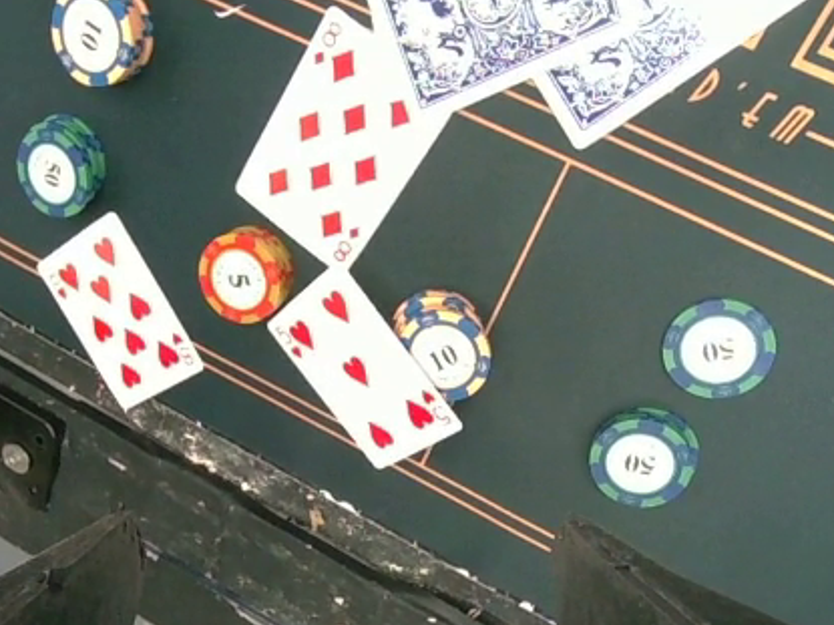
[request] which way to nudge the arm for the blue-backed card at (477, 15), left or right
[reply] Right.
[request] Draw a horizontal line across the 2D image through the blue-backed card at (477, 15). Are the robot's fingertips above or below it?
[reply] Below.
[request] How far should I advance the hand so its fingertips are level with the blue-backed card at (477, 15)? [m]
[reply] Roughly 0.220 m.
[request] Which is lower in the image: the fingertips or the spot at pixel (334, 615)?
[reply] The spot at pixel (334, 615).
